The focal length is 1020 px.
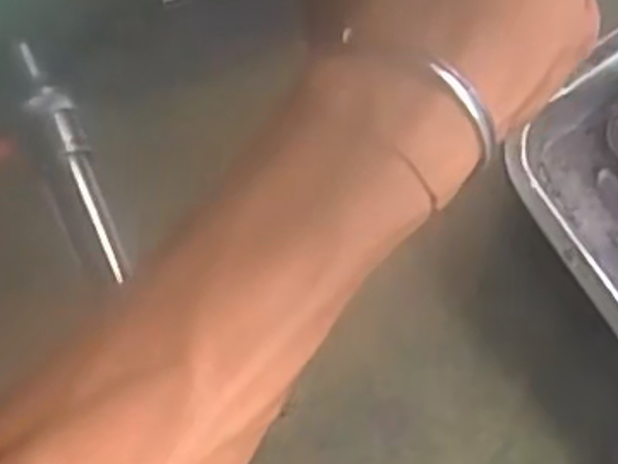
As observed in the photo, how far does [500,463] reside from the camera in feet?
1.73

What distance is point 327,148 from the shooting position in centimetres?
27.0

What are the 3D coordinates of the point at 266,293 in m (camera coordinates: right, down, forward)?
(-0.010, 0.015, 0.255)

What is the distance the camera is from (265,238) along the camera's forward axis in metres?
0.26

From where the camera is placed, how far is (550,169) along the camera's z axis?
546 mm

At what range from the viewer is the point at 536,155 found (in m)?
0.55

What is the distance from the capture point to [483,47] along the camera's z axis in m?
0.29

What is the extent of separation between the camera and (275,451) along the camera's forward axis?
21.53 inches

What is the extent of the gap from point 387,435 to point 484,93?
288mm

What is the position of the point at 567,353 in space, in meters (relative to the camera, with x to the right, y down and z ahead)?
(0.138, 0.064, 0.527)

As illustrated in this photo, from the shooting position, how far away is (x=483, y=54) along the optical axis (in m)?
0.29

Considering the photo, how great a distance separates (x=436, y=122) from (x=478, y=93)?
0.02 m

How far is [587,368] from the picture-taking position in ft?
1.72

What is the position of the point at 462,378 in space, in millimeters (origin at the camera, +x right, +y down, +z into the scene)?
(83, 79, 537)
